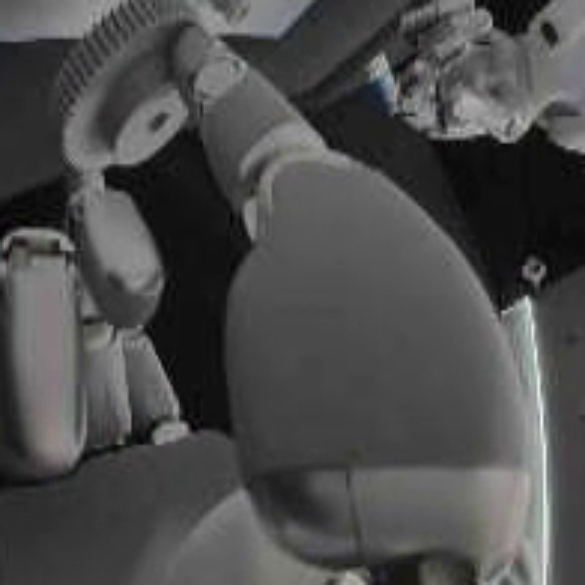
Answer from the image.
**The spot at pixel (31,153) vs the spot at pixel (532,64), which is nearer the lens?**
the spot at pixel (31,153)

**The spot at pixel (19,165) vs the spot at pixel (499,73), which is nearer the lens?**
the spot at pixel (19,165)

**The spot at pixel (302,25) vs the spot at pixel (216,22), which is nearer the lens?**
the spot at pixel (216,22)

